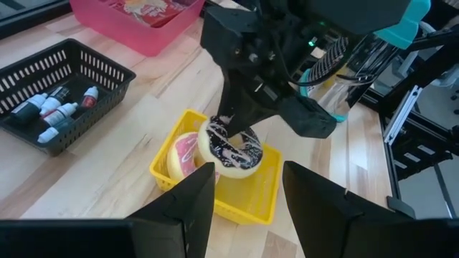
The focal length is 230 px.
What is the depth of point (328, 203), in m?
0.067
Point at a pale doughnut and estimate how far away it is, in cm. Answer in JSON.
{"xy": [182, 153], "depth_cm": 28.0}
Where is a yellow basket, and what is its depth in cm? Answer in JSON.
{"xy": [246, 196], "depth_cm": 34.1}
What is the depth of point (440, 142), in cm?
62.7
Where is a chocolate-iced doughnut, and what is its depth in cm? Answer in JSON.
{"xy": [234, 153], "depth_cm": 25.6}
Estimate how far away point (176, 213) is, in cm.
6.0
